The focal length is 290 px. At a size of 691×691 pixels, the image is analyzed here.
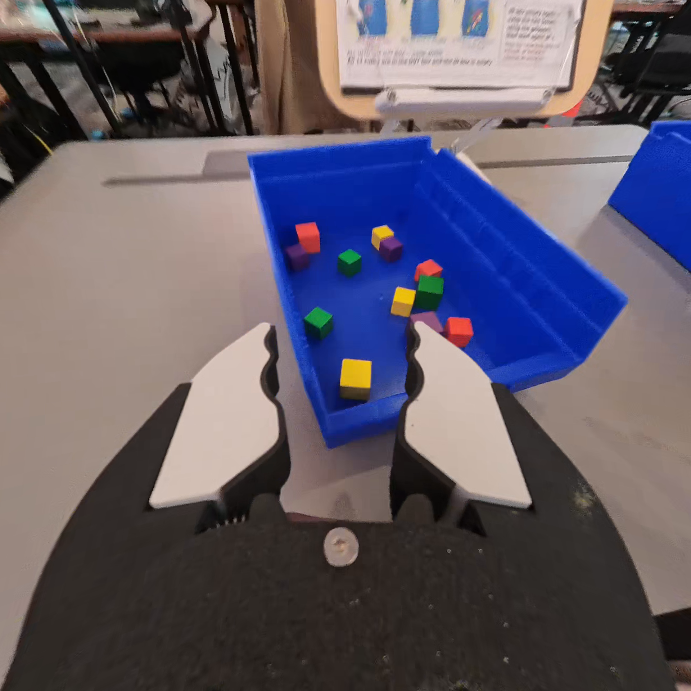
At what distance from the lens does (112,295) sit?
318mm

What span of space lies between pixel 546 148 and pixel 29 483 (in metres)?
0.879

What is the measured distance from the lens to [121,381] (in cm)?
25.6

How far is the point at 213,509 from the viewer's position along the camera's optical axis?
0.061 m

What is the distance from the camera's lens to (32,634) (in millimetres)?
43

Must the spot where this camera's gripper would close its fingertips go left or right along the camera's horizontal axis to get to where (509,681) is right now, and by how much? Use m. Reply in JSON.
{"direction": "right", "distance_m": 0.022}

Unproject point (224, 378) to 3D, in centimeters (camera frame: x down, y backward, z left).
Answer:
(1.0, -9.1, 3.8)

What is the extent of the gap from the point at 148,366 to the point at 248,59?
4.770 m

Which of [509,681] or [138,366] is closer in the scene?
[509,681]

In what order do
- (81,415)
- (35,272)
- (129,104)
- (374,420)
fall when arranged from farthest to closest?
(129,104), (35,272), (81,415), (374,420)

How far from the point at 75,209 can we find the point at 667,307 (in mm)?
769

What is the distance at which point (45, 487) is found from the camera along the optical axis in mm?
206

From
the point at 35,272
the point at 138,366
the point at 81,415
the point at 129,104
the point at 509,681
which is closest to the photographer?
the point at 509,681

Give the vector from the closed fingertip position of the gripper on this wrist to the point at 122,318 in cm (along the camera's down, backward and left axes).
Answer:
(-1.8, -15.5, 22.8)

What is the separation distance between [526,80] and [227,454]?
50.2cm

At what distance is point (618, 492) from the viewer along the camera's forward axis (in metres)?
0.213

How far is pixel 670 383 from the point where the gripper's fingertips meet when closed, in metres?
0.328

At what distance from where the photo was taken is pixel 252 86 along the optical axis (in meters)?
3.113

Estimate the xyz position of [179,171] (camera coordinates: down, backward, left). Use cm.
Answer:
(-29.3, -49.0, 28.0)

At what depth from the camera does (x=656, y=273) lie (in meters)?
0.360

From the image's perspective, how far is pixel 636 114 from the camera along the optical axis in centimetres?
247.3

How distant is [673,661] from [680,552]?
62 millimetres

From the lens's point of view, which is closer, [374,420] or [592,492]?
[592,492]

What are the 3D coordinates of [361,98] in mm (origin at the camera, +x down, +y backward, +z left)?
(-285, -334, -18)

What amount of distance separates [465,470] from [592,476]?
232 mm

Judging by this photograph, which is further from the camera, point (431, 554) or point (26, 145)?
point (26, 145)

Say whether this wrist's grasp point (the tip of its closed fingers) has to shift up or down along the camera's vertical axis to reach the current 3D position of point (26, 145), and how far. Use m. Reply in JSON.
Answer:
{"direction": "up", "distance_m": 0.587}
